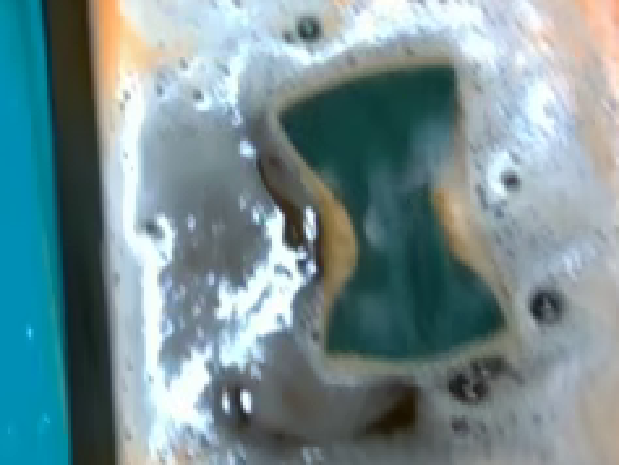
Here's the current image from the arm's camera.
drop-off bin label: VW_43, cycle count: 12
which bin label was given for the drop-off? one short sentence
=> The drop-off bin label is VW_43.
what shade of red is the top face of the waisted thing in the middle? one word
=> Green
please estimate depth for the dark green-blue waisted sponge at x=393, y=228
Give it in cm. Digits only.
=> 25.6
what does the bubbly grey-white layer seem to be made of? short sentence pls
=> It seems to be soapy water and foam.
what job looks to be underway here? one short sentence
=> It looks like something is being washed or scrubbed.
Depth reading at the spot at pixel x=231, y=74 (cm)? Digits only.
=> 28.4
